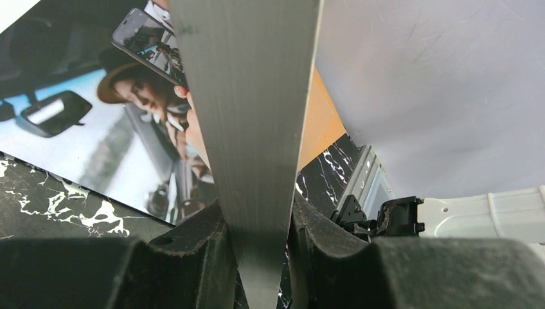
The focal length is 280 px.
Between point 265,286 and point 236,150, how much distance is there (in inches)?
3.49

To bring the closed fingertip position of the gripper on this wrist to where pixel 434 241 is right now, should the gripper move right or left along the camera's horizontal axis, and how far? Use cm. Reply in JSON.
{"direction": "right", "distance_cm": 2.3}

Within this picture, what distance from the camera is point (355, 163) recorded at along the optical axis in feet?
2.068

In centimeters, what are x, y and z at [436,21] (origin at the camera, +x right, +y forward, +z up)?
(30.6, 49.7, 24.5)

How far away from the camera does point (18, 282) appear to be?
3.0 centimetres

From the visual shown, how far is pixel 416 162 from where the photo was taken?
0.665 meters

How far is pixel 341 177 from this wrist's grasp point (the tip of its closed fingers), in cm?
44.6

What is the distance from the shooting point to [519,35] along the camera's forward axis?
1.499ft

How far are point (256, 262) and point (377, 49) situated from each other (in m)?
0.571

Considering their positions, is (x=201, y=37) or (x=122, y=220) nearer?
(x=201, y=37)

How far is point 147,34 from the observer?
327 millimetres

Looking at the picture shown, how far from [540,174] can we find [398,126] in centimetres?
28.0

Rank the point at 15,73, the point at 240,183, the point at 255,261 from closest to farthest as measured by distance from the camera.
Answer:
1. the point at 240,183
2. the point at 255,261
3. the point at 15,73

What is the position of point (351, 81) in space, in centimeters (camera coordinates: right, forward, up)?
(19.0, 62.6, 17.1)

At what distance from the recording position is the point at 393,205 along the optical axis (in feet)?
1.430

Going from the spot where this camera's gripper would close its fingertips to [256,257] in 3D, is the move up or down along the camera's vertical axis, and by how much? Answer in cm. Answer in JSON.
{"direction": "down", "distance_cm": 2.2}

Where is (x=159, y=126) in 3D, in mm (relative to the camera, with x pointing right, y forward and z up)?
(-119, 305, 34)

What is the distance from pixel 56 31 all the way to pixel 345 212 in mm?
491

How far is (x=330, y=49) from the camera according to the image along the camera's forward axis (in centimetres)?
60.9

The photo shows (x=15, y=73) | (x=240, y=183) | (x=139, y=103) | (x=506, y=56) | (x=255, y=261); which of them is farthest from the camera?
(x=506, y=56)

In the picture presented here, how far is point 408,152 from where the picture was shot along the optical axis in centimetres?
65.9

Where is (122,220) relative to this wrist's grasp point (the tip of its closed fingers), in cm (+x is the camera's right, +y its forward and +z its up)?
(-13.3, 10.7, -4.1)

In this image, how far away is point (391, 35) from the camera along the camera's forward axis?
541 millimetres

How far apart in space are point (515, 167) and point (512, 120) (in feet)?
0.355

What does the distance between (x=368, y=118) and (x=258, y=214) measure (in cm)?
62.9

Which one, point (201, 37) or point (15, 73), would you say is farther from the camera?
point (15, 73)
